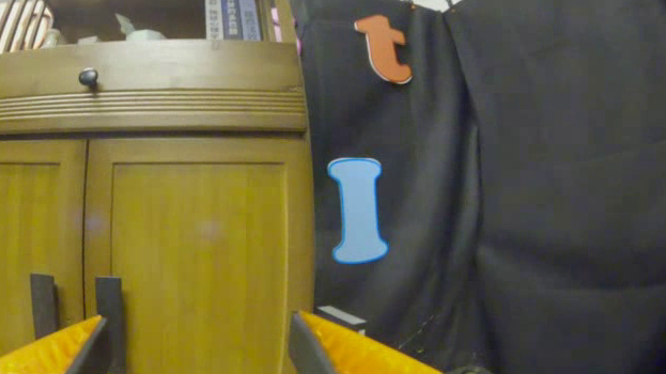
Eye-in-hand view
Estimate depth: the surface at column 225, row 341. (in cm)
approximately 36.7 cm
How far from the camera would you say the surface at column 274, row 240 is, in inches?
approximately 15.9 in
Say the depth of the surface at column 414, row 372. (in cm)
approximately 10.8 cm
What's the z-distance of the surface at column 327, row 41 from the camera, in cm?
approximately 95.5 cm
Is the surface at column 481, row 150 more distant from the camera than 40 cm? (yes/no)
yes
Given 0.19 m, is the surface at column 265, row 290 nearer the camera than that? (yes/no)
no
